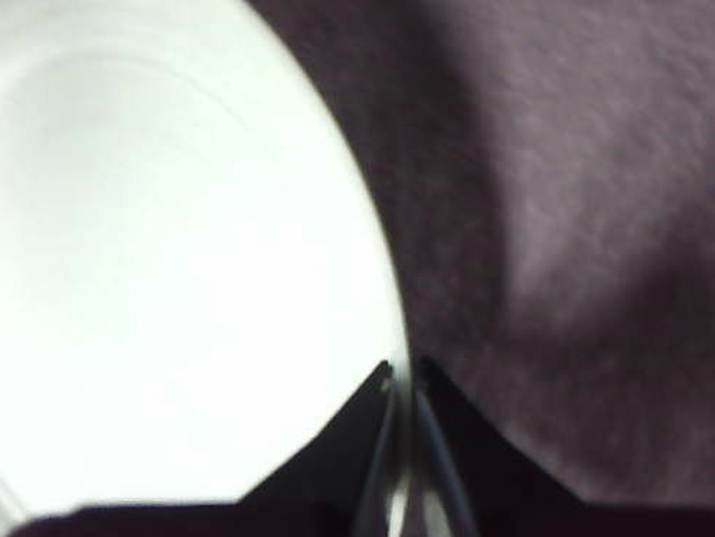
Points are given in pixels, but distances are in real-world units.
dist the spot at pixel (634, 475) to the spot at pixel (643, 120)	62mm
farther object (the spot at pixel (418, 373) | the spot at pixel (375, 133))	the spot at pixel (375, 133)
closer to camera (the spot at pixel (274, 172) vs the spot at pixel (712, 100))	the spot at pixel (712, 100)
spatial distance the spot at pixel (274, 172) to the spot at pixel (418, 373)	55mm
the spot at pixel (634, 475) range from camera	112mm
camera depth of the spot at pixel (643, 120)	108mm
camera-to-spot at pixel (584, 287) distance	116mm
the spot at pixel (712, 100) to the spot at pixel (375, 133) straight line	68mm
